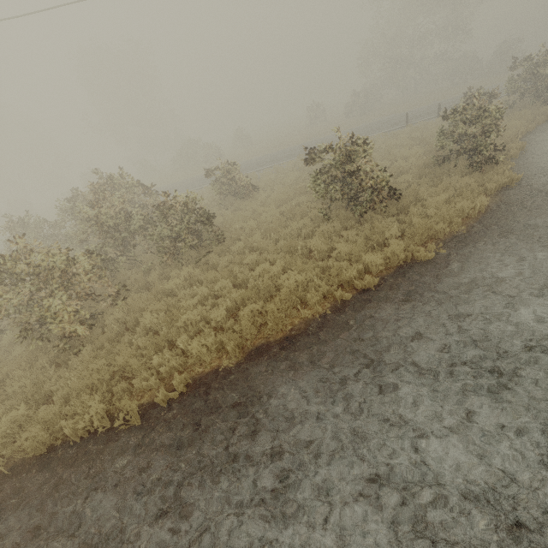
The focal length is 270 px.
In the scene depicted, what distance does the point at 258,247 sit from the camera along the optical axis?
10031 mm

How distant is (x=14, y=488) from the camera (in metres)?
4.75

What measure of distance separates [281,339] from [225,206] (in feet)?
35.5

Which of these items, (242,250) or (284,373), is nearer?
(284,373)

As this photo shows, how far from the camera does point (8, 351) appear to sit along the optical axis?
28.8ft

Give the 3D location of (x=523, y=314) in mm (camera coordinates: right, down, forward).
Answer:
(4633, 755, 5086)

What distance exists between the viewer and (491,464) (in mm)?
3445

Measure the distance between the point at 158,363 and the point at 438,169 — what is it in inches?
457

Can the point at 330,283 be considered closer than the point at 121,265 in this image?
Yes

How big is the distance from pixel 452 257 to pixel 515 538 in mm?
5491

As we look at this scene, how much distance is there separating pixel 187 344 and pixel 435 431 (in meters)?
5.02

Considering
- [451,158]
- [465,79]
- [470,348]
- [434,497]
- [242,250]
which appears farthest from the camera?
[465,79]

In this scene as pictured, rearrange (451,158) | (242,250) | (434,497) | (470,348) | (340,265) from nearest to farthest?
(434,497) < (470,348) < (340,265) < (242,250) < (451,158)

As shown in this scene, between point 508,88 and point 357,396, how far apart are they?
20919 millimetres

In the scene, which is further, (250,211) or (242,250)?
(250,211)

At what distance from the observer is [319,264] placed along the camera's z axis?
773cm

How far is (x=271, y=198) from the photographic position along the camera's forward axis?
1345 centimetres

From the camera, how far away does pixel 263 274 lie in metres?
7.80

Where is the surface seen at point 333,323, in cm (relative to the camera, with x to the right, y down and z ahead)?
(132, 109, 607)

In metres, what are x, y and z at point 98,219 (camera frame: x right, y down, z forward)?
(-6.42, -1.99, 10.05)

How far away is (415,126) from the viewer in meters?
19.7
